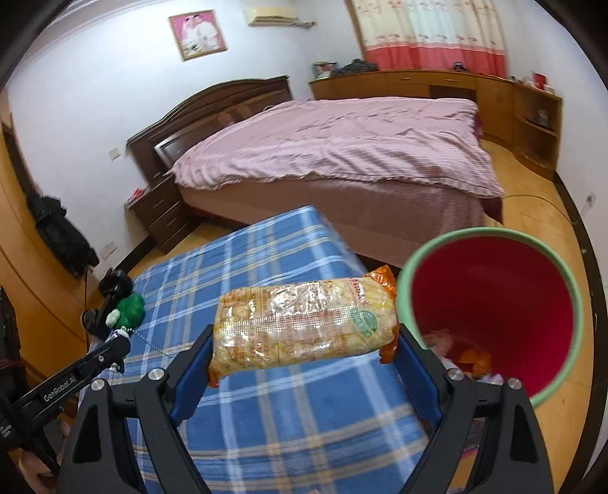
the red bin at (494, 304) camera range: 28 cm
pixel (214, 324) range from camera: 10 cm
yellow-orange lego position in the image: Can't see any yellow-orange lego
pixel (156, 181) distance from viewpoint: 155 cm
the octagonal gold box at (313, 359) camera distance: Not visible
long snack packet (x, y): (304, 323)
